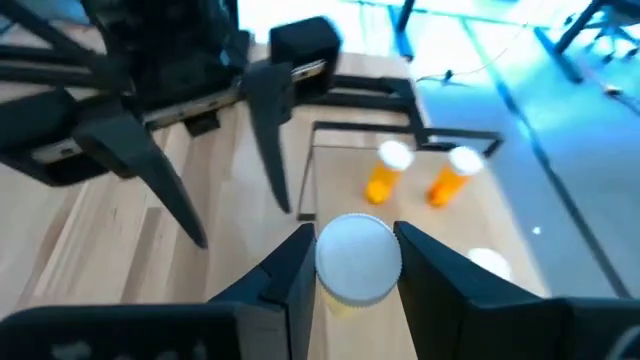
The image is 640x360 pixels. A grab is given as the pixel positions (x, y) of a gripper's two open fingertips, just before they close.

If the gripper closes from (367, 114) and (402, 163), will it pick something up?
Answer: No

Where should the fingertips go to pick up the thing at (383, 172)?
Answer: [[353, 167], [414, 185]]

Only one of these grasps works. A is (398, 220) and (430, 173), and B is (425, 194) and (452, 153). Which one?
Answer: B

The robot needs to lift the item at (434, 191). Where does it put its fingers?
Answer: [[428, 163], [472, 195]]

